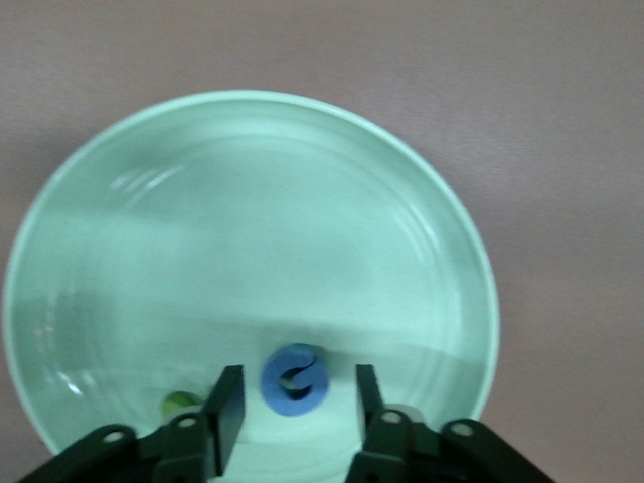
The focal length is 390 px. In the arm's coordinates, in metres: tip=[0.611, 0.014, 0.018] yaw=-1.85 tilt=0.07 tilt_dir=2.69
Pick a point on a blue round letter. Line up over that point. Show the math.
Blue round letter: at (296, 380)
Going straight down, the gripper lands at: (300, 369)
Gap right in the picture ≈ -0.002 m
Gap up in the picture ≈ -0.006 m
Picture right, in the arm's axes = (cos(yaw), sin(yaw)) = (cos(-1.85), sin(-1.85)) = (-0.276, -0.961)
Picture up, in the arm's axes = (-sin(yaw), cos(yaw)) = (0.961, -0.276)
Move = gap right × picture right + gap up × picture up = -0.002 × (-0.276, -0.961) + (-0.006) × (0.961, -0.276) = (-0.005, 0.004) m
Target = tip + move = (0.611, 0.014) + (-0.005, 0.004) = (0.606, 0.018) m
Length of the move = √((-0.005)² + 0.004²) = 0.006 m
Already lined up (within 0.02 m)? 0.006 < 0.02, so yes
